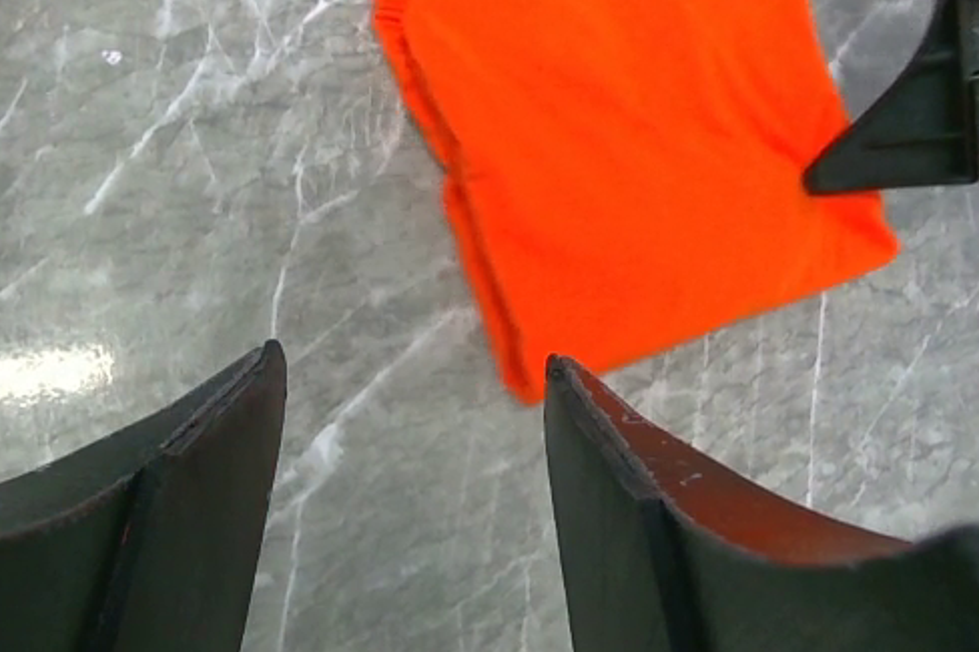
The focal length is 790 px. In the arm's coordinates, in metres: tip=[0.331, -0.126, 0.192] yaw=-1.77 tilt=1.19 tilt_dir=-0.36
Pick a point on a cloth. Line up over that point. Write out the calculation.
Cloth: at (622, 121)
Where the gripper would land: (255, 432)
Error right in the picture ~ 0.161 m
Error up in the picture ~ 0.156 m
Picture right, in the arm's axes = (cos(yaw), sin(yaw)) = (cos(-1.77), sin(-1.77)) = (-0.198, -0.980)
Picture up, in the arm's axes = (-sin(yaw), cos(yaw)) = (0.980, -0.198)
Move = error right * picture right + error up * picture up = 0.161 * (-0.198, -0.980) + 0.156 * (0.980, -0.198) = (0.121, -0.189) m
Goal = tip + move = (0.331, -0.126) + (0.121, -0.189) = (0.452, -0.315) m
Length of the move = sqrt(0.121**2 + (-0.189)**2) = 0.224 m
Lined up before moving (within 0.02 m)? 0.224 >= 0.02, so no
